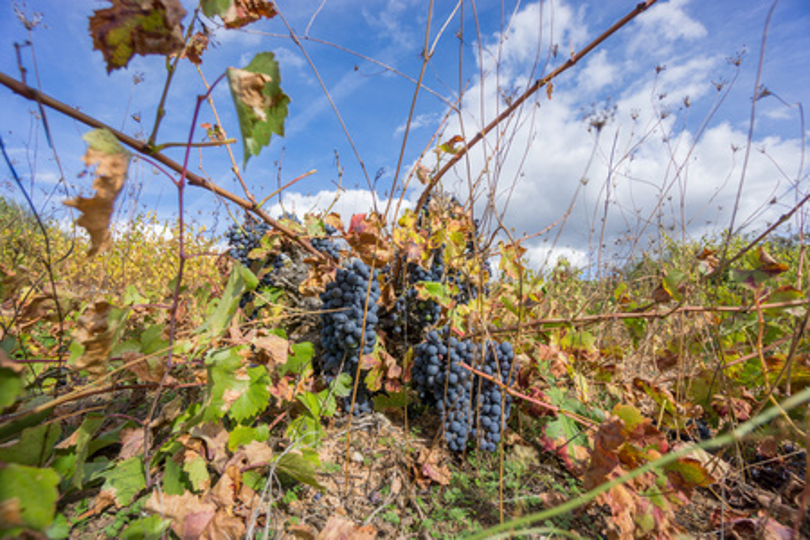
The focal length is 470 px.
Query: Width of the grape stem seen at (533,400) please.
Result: 0.5 centimeters
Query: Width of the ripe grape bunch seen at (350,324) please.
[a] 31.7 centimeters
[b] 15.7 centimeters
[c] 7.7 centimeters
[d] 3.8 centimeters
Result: c
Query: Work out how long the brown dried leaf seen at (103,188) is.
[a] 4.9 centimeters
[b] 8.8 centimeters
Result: b
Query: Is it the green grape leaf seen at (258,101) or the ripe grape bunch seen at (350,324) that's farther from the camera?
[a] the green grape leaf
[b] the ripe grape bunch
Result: b
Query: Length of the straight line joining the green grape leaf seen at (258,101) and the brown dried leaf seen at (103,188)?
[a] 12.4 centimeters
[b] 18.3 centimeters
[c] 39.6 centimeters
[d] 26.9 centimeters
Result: a
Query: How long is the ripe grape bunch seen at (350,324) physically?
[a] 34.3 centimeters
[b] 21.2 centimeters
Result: b
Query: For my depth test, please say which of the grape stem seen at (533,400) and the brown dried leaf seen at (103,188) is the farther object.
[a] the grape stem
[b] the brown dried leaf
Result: a
